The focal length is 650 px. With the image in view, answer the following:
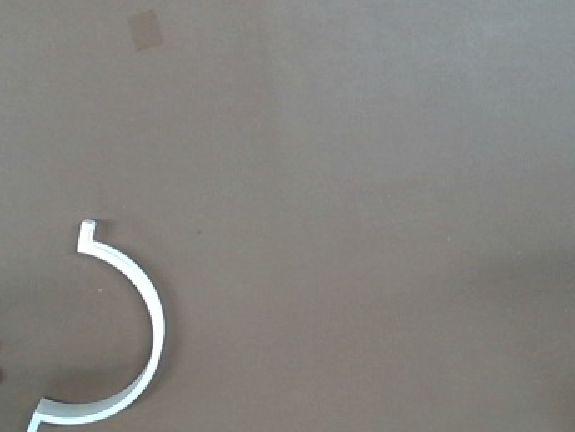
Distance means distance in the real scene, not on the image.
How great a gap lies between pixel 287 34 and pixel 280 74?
0.033 m

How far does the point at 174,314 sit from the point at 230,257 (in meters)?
0.071

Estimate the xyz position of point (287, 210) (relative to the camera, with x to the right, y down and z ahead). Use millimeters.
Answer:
(-1, -4, 561)

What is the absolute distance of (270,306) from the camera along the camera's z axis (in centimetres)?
56.9

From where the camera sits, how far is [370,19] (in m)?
0.550

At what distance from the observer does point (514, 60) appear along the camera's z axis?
0.567 m

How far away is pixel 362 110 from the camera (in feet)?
1.830

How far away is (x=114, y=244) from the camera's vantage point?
0.548m

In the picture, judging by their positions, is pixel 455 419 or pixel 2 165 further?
pixel 455 419

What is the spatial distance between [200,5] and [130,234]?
0.201 metres

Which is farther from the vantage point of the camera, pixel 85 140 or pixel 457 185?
pixel 457 185

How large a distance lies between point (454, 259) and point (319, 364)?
0.150 metres

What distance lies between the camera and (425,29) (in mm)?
555

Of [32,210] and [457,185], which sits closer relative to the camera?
[32,210]

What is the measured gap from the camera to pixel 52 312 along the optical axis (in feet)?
1.801

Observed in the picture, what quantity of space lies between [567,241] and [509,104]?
13.2cm

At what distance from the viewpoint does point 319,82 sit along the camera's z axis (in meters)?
0.551

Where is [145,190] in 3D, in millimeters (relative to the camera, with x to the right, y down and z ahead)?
(-122, -21, 546)

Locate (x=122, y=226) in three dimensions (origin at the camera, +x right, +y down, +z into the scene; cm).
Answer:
(-14.3, 0.9, 54.7)

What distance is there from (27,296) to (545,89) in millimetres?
481

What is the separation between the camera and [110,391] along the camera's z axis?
56.3 cm
